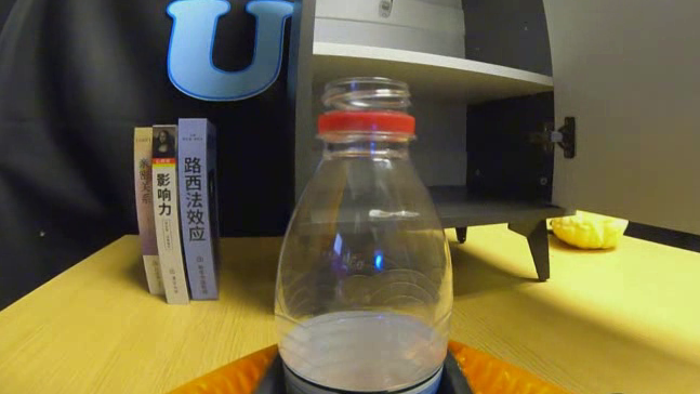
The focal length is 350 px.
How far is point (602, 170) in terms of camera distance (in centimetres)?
34.9

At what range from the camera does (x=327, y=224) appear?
4.01 inches

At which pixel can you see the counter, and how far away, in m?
(624,307), 0.342 m

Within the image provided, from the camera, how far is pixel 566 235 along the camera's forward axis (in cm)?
63.3

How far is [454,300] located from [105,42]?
36.49 inches

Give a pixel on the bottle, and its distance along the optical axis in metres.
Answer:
(364, 297), 0.097 metres

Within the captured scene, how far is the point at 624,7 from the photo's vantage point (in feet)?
0.842

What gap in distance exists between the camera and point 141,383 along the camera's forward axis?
0.721 ft

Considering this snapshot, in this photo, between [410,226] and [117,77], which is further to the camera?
[117,77]

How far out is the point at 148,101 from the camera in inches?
25.65

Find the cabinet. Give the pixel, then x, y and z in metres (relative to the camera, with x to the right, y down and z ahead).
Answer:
(419,69), at (0.084, -0.175, 0.388)

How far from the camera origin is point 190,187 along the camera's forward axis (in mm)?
385

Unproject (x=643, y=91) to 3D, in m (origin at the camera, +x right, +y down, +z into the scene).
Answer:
(0.333, -0.132, 0.270)

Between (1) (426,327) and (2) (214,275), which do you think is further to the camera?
(2) (214,275)

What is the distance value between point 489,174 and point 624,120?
313mm

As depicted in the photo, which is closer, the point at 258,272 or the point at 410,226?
the point at 410,226

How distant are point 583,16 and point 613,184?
0.261m

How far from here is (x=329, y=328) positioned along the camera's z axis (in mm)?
98

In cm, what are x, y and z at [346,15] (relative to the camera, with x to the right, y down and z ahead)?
(-0.9, -39.7, 58.5)

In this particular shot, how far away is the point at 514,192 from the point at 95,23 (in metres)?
1.011
